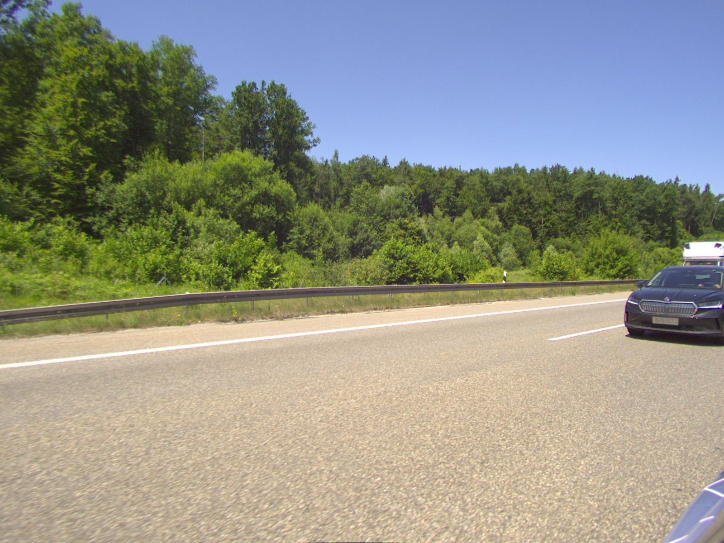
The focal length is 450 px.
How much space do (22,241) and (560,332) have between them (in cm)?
2584

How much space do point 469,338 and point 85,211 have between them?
39728 millimetres

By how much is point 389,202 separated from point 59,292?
47573 millimetres

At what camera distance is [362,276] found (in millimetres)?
32694

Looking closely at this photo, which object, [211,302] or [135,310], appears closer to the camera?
[135,310]

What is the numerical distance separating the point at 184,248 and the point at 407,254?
628 inches

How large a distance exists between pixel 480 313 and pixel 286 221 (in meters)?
31.6

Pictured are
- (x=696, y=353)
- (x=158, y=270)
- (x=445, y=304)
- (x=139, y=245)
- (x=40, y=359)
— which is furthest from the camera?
(x=139, y=245)

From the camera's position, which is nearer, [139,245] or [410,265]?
[139,245]

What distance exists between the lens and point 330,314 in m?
14.5

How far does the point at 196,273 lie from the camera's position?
26.6 m

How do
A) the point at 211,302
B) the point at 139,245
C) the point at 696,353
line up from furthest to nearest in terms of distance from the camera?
the point at 139,245
the point at 211,302
the point at 696,353

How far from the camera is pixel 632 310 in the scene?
10.4 meters

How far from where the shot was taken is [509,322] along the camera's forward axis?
12373mm

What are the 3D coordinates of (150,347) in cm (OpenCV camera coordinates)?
(-388, 135, 820)

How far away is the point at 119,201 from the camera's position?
123 ft

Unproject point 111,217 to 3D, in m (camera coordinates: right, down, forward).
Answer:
(-21.55, -4.48, 38.35)

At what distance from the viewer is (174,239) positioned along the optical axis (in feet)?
96.5

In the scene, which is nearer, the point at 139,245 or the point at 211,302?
the point at 211,302

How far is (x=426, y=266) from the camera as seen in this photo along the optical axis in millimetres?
33762

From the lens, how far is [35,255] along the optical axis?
823 inches

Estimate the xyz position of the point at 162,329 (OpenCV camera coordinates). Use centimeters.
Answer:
(-478, 134, 1073)

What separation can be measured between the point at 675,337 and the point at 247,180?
127 ft
